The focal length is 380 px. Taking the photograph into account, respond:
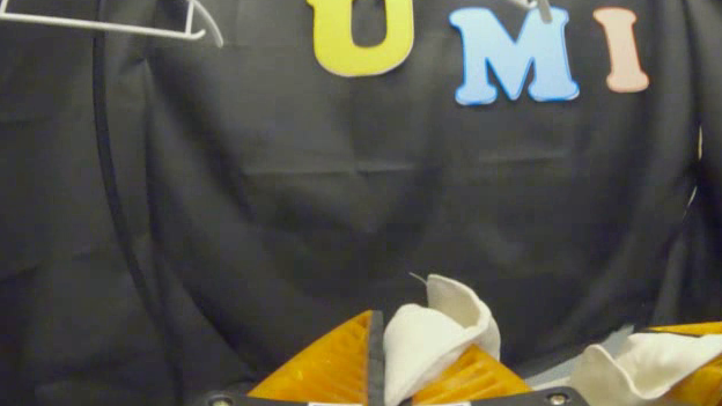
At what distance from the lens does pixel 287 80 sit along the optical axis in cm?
89.7

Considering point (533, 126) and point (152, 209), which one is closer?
point (533, 126)

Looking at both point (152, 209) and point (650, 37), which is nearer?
point (650, 37)

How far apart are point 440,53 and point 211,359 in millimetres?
1260

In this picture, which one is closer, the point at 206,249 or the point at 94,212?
the point at 94,212

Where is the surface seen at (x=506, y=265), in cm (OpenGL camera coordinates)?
(36.0, -19.4, -88.2)

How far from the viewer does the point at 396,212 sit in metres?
0.902

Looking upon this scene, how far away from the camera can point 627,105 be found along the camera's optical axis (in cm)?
73.9

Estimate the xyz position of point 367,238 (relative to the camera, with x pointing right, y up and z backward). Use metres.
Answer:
(0.015, -0.104, -0.927)

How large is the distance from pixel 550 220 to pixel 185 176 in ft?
3.245

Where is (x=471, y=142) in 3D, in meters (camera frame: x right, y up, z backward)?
(0.264, 0.157, -0.842)

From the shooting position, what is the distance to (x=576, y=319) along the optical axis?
2.898 feet

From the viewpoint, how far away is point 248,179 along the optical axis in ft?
3.142

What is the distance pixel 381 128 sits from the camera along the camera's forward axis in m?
0.876

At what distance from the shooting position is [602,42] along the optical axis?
0.720m

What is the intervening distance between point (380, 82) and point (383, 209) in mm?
356

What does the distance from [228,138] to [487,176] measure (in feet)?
2.247

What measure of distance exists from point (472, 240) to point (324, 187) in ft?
1.296

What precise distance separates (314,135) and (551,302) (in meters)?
0.810

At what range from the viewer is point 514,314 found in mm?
908

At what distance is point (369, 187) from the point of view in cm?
90.3
